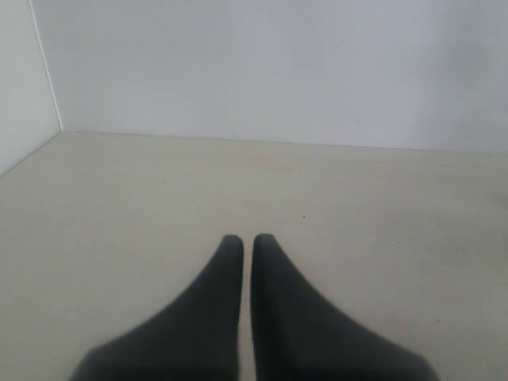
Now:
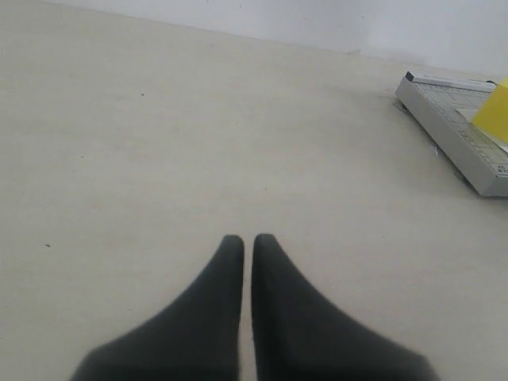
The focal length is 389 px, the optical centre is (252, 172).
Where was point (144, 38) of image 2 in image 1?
[308, 159]
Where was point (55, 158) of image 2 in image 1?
hidden
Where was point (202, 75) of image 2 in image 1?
[362, 190]
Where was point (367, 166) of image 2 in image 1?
out of view
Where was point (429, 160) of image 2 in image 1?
out of view
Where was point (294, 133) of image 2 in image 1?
[470, 251]
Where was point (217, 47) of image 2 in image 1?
[375, 160]
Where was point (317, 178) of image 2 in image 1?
[504, 307]
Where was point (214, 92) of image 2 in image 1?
[377, 208]
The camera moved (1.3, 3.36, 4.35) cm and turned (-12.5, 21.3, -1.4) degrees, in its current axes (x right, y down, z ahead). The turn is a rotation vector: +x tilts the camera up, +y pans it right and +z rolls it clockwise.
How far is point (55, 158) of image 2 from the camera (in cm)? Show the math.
Same point in image 1: hidden, so can't triangulate
Depth: about 34.5 cm
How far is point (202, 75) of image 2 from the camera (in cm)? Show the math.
Same point in image 1: (362, 190)
Lens distortion: small
Corrected for the turn = (362, 190) rotated by (12.5, -21.3, 1.4) degrees = (215, 105)
Disparity in y = 105 - 75 = 30 px
Pixels from centre = 105 - 172 = -67 px
Depth = (focal length * move down - pixels from centre * move ahead) / disparity = (389 * 3.36 - (-67) * 4.35) / 30 = (1307.04 - (-291.45)) / 30 = 1598.49 / 30 = 53.3 cm
